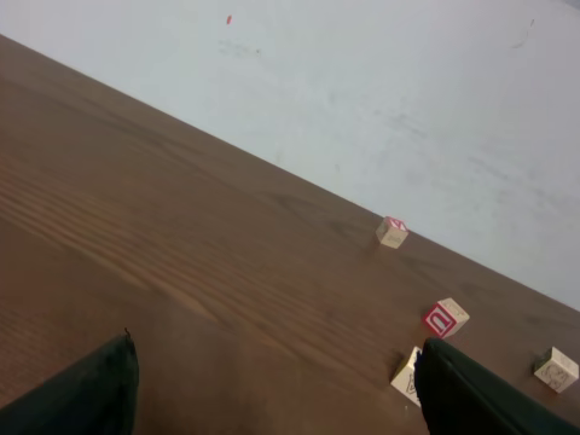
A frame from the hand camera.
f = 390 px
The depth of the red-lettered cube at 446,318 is 16 inches.
